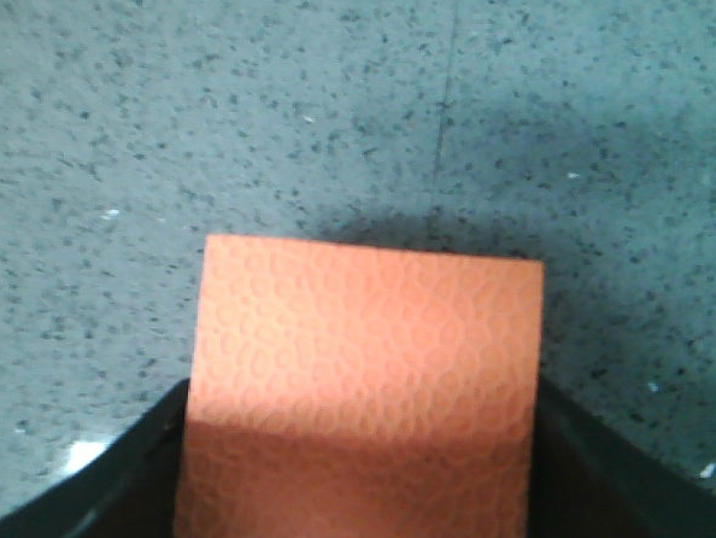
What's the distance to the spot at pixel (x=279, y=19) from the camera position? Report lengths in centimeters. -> 18.0 centimeters
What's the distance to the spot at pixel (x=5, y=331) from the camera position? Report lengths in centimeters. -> 17.4 centimeters
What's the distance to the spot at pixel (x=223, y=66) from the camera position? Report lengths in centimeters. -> 17.9 centimeters
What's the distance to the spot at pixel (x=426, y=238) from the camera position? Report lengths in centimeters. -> 17.0 centimeters
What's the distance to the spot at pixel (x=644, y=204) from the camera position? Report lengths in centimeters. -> 16.8 centimeters
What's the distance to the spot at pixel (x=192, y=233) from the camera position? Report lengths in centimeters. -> 17.4 centimeters
